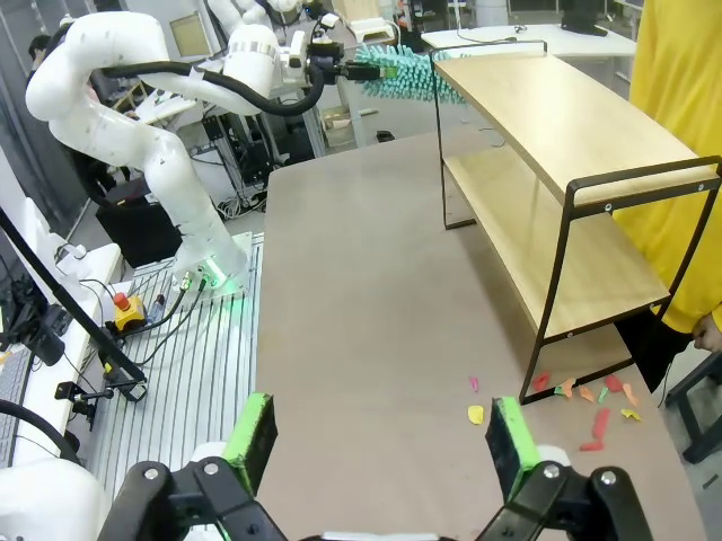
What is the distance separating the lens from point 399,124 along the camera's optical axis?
2589 mm

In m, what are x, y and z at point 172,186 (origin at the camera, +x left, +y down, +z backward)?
(0.366, -0.196, -0.773)

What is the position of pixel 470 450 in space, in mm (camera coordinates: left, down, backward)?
(-154, 217, -488)

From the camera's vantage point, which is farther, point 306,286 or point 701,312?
point 306,286

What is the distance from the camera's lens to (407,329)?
0.656 m

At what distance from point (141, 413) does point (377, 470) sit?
0.577 meters

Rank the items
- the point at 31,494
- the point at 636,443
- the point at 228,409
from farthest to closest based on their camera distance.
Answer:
the point at 228,409 → the point at 636,443 → the point at 31,494

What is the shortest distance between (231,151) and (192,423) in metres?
1.784

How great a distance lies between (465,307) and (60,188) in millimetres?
3778

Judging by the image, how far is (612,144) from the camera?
295 mm

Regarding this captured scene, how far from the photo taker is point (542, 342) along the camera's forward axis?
381 millimetres

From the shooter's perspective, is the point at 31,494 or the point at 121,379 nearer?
the point at 31,494

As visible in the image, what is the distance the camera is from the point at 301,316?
0.760m

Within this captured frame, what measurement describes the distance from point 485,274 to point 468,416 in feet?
0.839

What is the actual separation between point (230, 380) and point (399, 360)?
392 mm

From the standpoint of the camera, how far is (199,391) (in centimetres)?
81.9

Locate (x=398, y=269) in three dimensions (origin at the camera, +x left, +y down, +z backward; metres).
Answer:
(-0.087, -0.023, -0.757)

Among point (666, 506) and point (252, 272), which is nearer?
point (666, 506)

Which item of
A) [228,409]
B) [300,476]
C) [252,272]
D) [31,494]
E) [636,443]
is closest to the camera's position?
[31,494]

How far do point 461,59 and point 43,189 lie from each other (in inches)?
146.34

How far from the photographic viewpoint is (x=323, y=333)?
0.719 meters

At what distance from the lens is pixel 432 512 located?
17.75 inches

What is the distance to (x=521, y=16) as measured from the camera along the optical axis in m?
2.719
